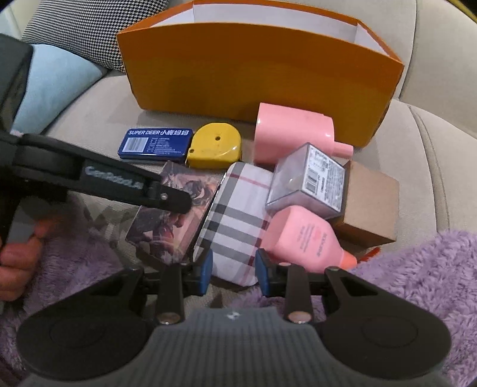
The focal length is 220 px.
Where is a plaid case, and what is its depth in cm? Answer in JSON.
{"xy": [235, 220], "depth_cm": 17.0}
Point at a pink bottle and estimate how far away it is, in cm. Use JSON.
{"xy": [298, 238], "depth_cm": 13.9}
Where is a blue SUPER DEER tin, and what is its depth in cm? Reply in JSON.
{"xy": [156, 144], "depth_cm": 22.3}
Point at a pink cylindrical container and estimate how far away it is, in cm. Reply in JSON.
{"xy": [294, 131], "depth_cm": 17.9}
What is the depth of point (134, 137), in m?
0.231
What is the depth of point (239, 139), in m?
0.216
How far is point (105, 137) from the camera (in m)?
0.271
